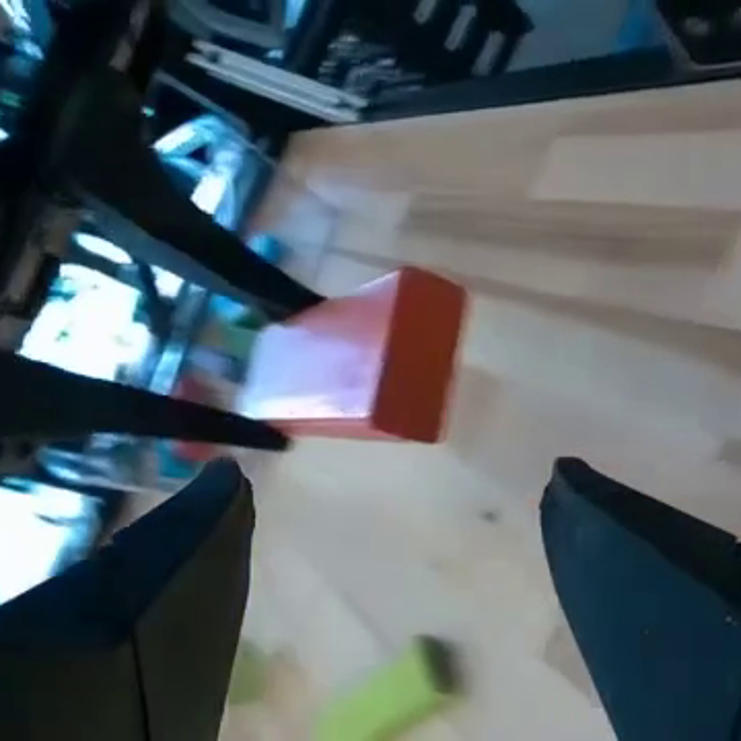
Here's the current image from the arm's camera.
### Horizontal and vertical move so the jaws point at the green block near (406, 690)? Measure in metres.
right 0.018; down 0.152

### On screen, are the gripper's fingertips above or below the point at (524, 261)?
below

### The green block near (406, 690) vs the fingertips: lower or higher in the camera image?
lower

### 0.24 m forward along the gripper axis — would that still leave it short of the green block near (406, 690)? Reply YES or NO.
NO

